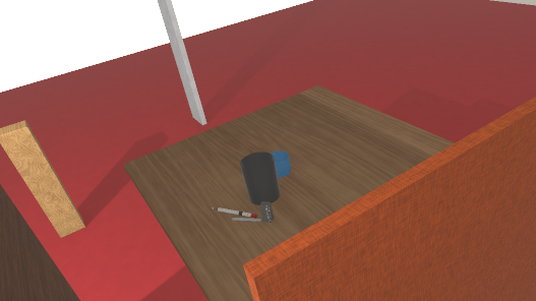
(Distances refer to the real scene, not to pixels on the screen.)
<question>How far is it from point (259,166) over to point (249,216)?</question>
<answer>0.15 meters</answer>
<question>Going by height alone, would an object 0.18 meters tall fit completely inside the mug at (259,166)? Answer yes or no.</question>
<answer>no</answer>
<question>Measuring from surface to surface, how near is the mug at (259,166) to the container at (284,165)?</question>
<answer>0.01 meters</answer>
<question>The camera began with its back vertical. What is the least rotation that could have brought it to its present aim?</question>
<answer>31°</answer>
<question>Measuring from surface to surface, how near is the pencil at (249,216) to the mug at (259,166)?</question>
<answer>0.04 meters</answer>
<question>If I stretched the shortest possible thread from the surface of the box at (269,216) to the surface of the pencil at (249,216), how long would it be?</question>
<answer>0.02 meters</answer>
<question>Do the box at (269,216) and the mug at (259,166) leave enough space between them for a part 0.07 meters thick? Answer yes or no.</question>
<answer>no</answer>
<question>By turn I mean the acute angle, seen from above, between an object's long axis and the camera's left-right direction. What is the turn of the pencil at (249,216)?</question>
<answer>26°</answer>
